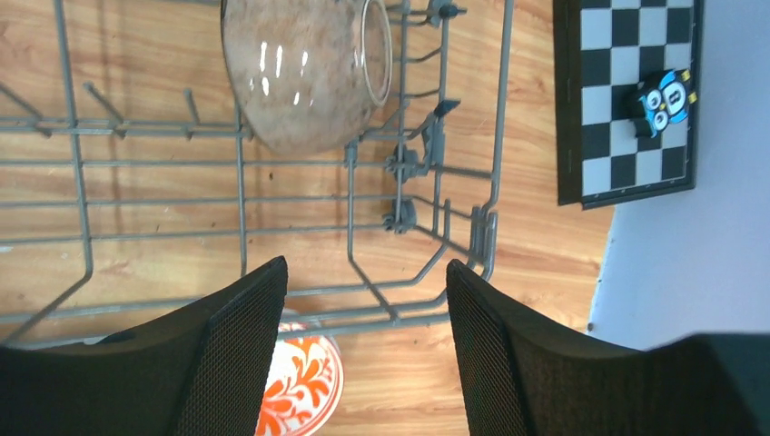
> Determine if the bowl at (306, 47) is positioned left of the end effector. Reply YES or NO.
YES
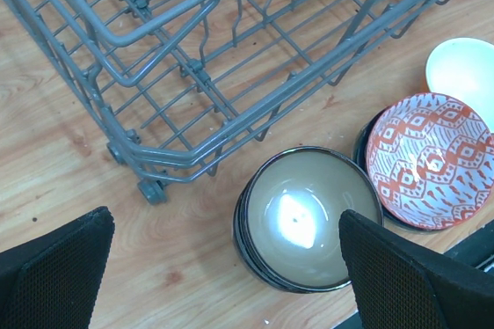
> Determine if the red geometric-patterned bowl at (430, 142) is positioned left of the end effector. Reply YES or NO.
NO
